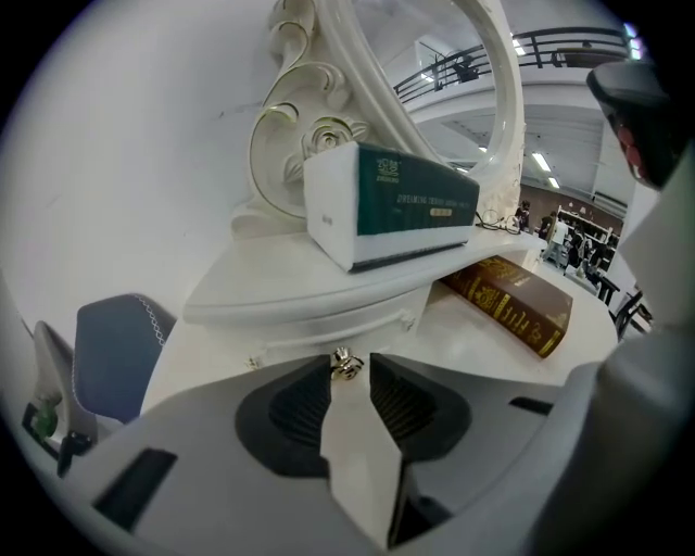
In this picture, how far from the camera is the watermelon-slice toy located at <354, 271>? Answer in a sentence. I don't see the watermelon-slice toy anywhere in the frame.
